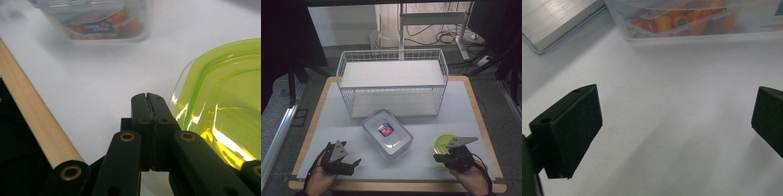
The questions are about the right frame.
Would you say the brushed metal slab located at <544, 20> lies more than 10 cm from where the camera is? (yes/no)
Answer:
Yes
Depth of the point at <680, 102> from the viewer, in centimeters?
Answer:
14.2 cm
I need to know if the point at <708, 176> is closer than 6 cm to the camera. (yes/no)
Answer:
No
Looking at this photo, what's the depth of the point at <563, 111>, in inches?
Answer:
2.9 in
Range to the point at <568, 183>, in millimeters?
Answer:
130 mm
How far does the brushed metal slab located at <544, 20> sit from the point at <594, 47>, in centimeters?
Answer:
7.8 cm
